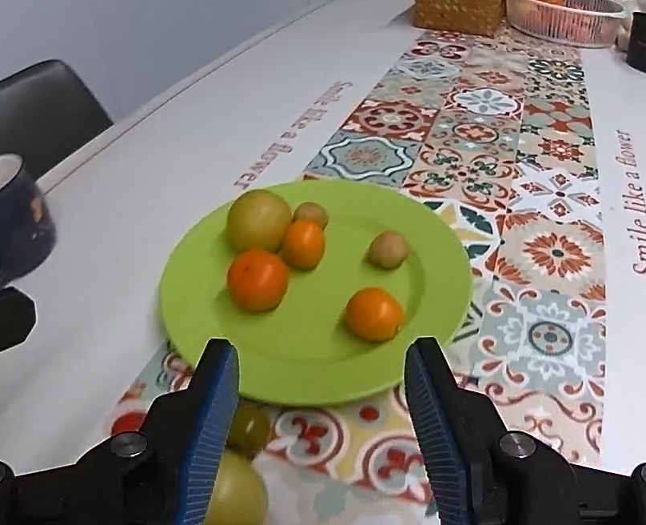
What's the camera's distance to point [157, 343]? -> 323 millimetres
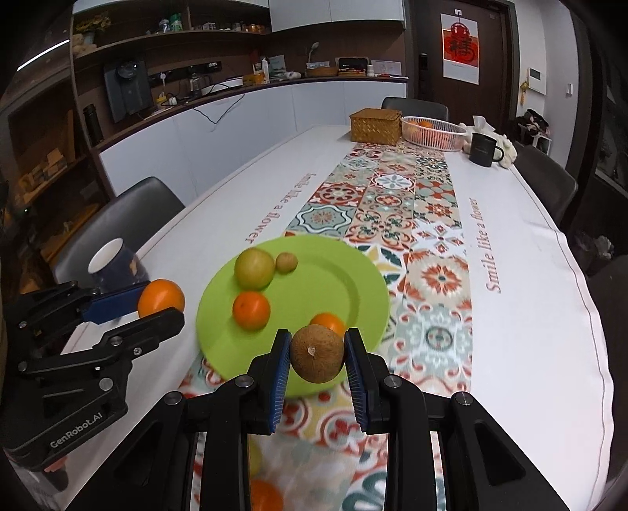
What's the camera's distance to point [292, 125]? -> 1652 millimetres
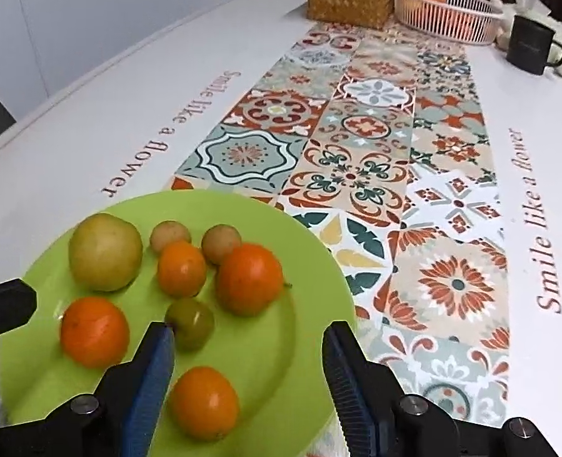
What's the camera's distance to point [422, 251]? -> 268 millimetres
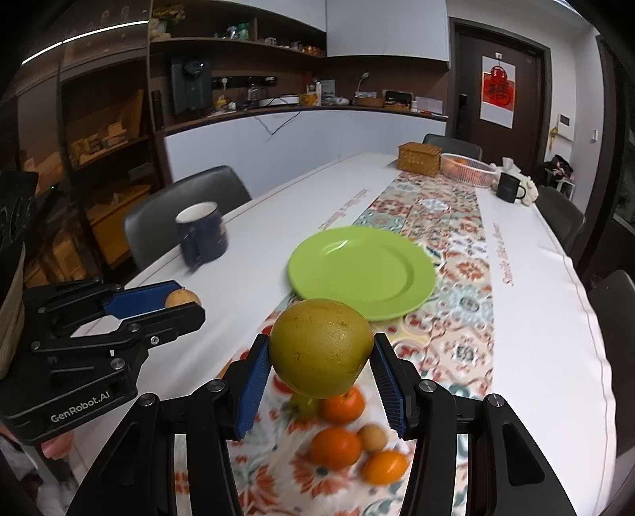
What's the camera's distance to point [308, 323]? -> 93 millimetres
